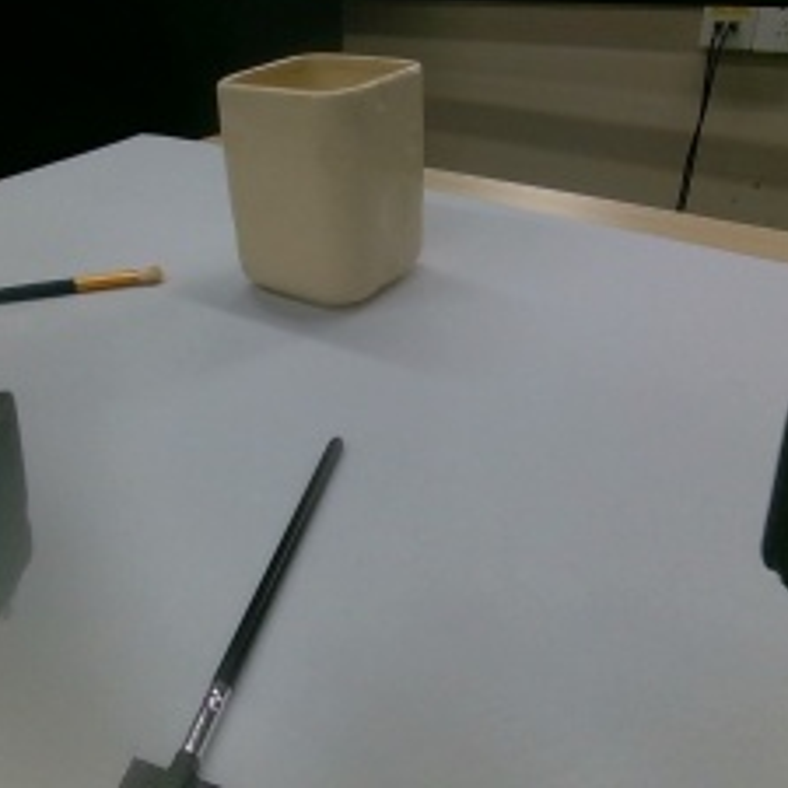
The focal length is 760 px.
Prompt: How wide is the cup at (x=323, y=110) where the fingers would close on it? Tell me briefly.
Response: The true width of the cup at (x=323, y=110) is 9.8 cm.

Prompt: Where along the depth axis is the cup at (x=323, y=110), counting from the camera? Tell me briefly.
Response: Seen from the camera, the cup at (x=323, y=110) lies at a depth of 33.3 cm.

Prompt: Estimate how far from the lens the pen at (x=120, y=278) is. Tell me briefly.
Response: The pen at (x=120, y=278) lies at roughly 43.4 cm from the camera.

